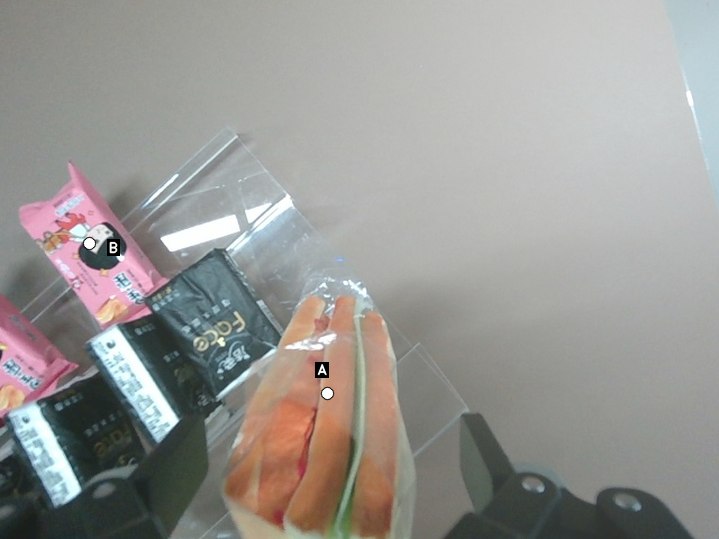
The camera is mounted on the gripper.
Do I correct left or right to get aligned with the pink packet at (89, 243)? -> left
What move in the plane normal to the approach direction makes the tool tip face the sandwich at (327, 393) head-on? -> left by 0.3 cm / up by 1.1 cm
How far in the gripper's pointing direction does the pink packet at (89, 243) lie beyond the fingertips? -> 14.8 cm
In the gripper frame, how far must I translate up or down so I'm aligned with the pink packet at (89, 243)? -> up by 5.3 cm
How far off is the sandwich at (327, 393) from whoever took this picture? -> 15.0 cm
